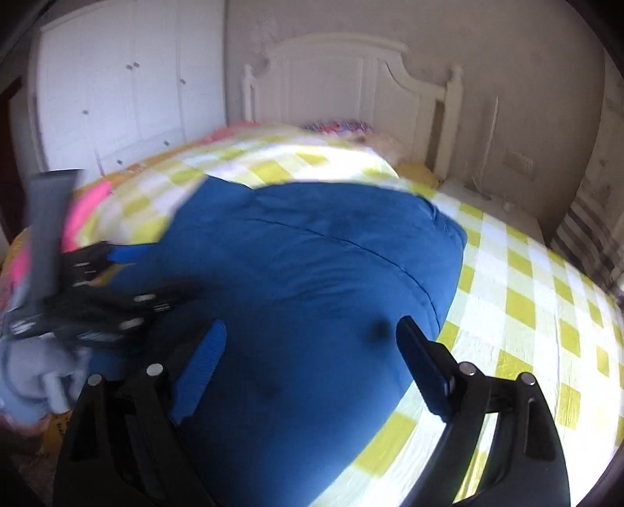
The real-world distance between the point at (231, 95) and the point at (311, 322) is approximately 214.2 cm.
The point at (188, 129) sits 161.6 cm from the camera.
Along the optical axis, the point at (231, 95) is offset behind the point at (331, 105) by 45.9 cm.
